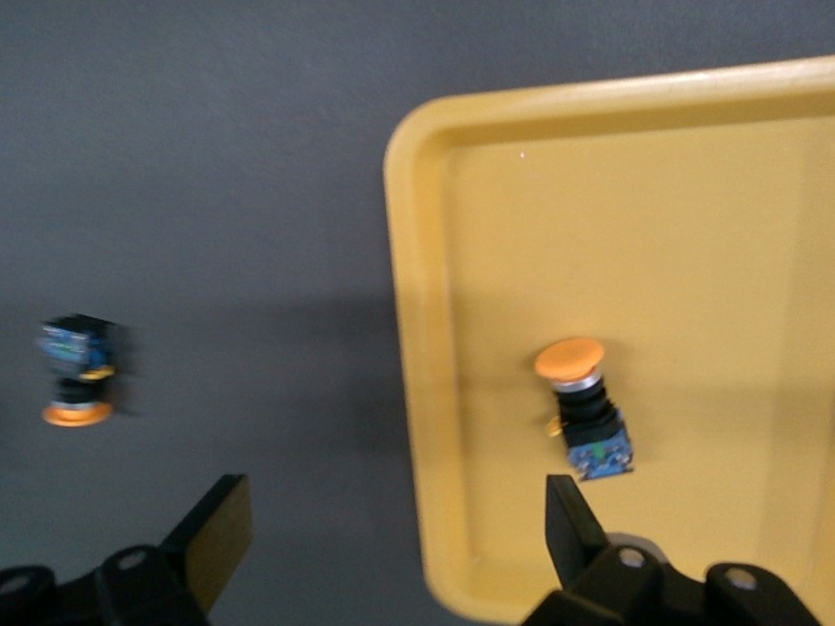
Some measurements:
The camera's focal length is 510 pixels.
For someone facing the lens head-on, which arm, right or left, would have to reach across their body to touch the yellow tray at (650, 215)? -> right
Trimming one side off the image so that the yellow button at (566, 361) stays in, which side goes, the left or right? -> left
